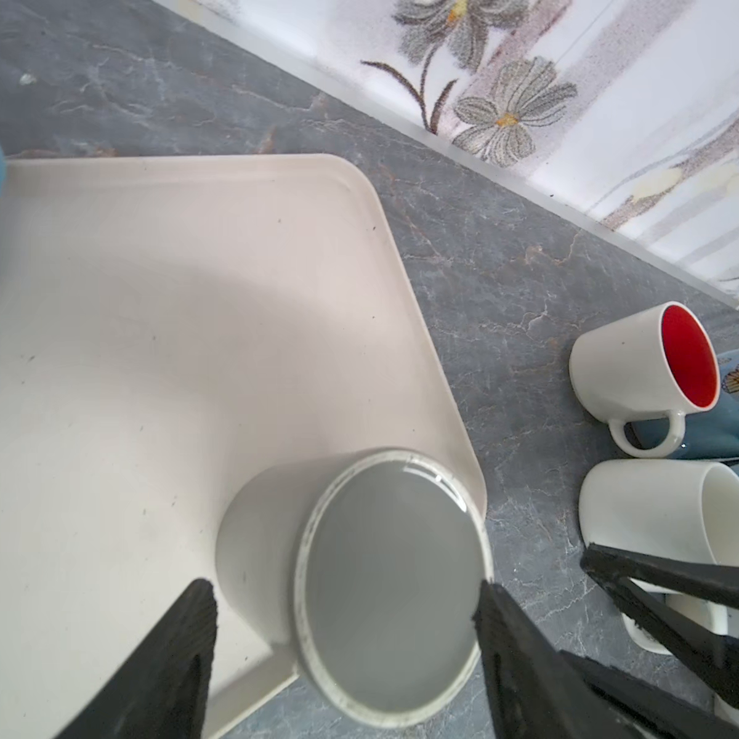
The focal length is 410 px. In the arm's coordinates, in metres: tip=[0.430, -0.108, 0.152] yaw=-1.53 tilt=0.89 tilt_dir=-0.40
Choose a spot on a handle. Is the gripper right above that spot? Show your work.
Handle: at (666, 448)
Going straight down, the gripper lands at: (300, 585)
Gap right in the image: about 0.323 m
Gap up in the image: about 0.060 m
Image right, in the arm's axes = (cos(yaw), sin(yaw)) = (cos(-1.53), sin(-1.53)) = (0.041, -0.999)
Image up, in the arm's axes = (-sin(yaw), cos(yaw)) = (0.999, 0.041)
Move = gap right * image right + gap up * image up = 0.323 * (0.041, -0.999) + 0.060 * (0.999, 0.041) = (0.073, -0.320) m
New position = tip + move = (0.430, -0.108) + (0.073, -0.320) = (0.503, -0.428) m
Length of the move = sqrt(0.073^2 + (-0.320)^2) = 0.328 m
Lined up (within 0.02 m)? 0.328 >= 0.02, so no
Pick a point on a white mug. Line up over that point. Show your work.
White mug: at (646, 360)
Going straight down, the gripper lands at: (300, 585)
Gap right in the image: about 0.294 m
Gap up in the image: about 0.119 m
Image right, in the arm's axes = (cos(yaw), sin(yaw)) = (cos(-1.53), sin(-1.53)) = (0.041, -0.999)
Image up, in the arm's axes = (-sin(yaw), cos(yaw)) = (0.999, 0.041)
Move = gap right * image right + gap up * image up = 0.294 * (0.041, -0.999) + 0.119 * (0.999, 0.041) = (0.131, -0.289) m
New position = tip + move = (0.430, -0.108) + (0.131, -0.289) = (0.561, -0.397) m
Length of the move = sqrt(0.131^2 + (-0.289)^2) = 0.317 m
Lined up to begin with (within 0.02 m)? 0.317 >= 0.02, so no
